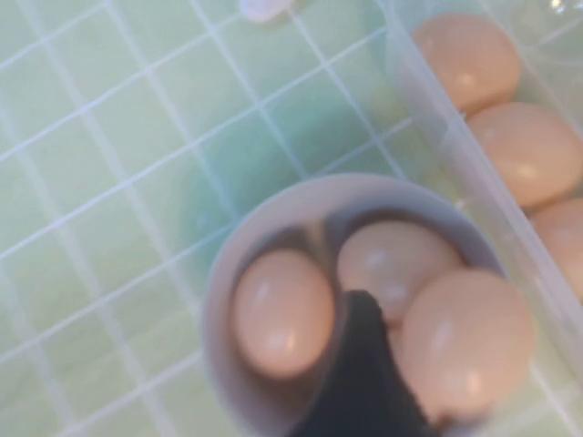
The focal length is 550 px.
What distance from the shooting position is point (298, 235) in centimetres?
24.6

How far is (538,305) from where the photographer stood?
23.4 centimetres

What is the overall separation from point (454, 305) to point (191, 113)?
16.9 cm

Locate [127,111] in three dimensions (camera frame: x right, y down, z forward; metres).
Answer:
(-0.084, -0.061, 0.296)

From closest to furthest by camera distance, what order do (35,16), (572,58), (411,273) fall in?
1. (411,273)
2. (572,58)
3. (35,16)

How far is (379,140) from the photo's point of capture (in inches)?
10.66

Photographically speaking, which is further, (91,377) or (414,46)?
(91,377)

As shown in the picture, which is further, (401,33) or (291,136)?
(291,136)

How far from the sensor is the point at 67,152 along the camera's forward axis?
0.30 metres

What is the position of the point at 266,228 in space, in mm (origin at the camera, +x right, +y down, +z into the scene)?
(-8, 2, 235)

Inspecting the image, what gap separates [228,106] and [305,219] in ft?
0.27

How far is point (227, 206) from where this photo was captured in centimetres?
27.7

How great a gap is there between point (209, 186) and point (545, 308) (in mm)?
164

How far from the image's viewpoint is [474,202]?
24.2 centimetres

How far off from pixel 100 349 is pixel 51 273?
0.05 metres

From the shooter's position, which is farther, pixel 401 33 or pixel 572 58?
pixel 572 58

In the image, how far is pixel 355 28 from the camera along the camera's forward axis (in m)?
0.29

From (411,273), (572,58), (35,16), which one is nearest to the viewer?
(411,273)

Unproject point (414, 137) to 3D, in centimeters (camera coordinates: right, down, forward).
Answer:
(6.3, -4.3, 26.8)

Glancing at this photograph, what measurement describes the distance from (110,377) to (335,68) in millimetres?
191

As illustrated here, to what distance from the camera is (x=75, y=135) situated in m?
0.30

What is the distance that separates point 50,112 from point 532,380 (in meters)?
0.28

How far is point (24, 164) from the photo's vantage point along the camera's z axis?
11.74 inches
